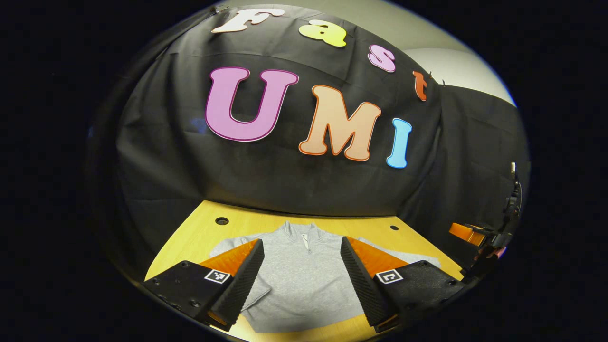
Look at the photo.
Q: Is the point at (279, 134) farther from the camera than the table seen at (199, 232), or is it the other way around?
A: The point at (279, 134) lies farther out.
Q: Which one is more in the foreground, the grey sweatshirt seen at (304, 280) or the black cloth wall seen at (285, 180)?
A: the grey sweatshirt
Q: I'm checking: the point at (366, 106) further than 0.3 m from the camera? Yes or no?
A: yes
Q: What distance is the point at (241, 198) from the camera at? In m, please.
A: I'd say 0.589 m.
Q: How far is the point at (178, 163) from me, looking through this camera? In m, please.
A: Depth: 0.453 m.
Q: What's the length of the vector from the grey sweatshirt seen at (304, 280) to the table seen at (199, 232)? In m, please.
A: That's roughly 0.356 m.
